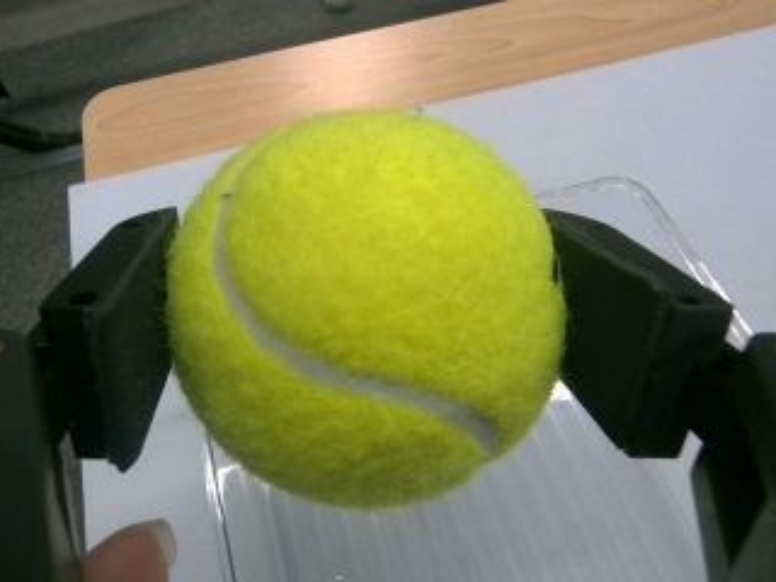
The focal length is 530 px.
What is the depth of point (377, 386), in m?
0.079
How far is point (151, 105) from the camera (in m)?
0.351
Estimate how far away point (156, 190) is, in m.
0.288
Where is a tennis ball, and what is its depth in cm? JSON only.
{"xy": [367, 309], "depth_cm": 7.7}
